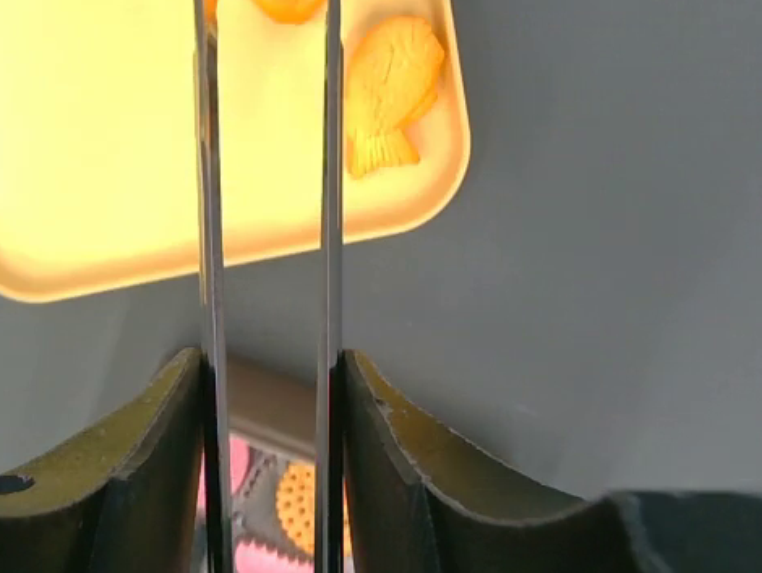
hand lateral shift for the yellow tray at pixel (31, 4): Left by 100 millimeters.
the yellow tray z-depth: 256 millimeters.
